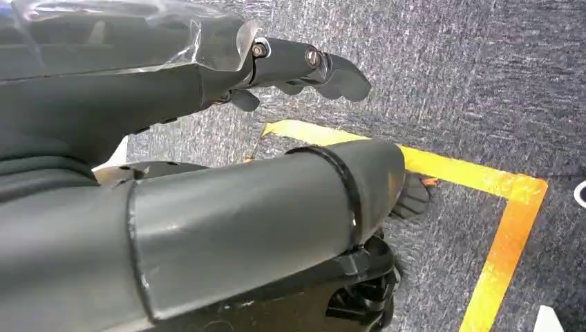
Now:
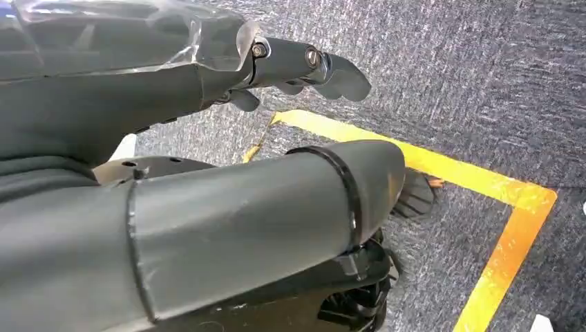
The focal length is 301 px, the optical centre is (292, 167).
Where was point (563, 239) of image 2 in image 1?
[558, 227]
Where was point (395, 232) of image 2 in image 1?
[393, 234]
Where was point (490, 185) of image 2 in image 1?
[483, 180]
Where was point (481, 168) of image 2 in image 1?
[473, 163]
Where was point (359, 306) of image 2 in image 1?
[367, 301]
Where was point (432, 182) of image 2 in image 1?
[426, 181]
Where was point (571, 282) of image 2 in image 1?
[570, 269]
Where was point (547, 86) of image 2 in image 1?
[527, 80]
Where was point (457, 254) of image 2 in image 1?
[456, 251]
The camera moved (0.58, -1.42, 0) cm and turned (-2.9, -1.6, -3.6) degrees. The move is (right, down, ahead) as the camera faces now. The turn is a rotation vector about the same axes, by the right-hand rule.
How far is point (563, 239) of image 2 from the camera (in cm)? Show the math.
In image 1: (558, 227)
Lens distortion: small
Without the rotation = (558, 227) rotated by (2.9, 1.6, 3.6) degrees = (567, 230)
Disparity in y = 230 - 239 = -9 px, too small to triangulate
Depth by eye ~ 48.7 cm
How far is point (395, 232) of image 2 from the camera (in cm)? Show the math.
In image 1: (393, 234)
Lens distortion: small
Without the rotation = (393, 234) rotated by (2.9, 1.6, 3.6) degrees = (397, 225)
Disparity in y = 225 - 232 = -7 px, too small to triangulate
Depth by eye ~ 64.8 cm
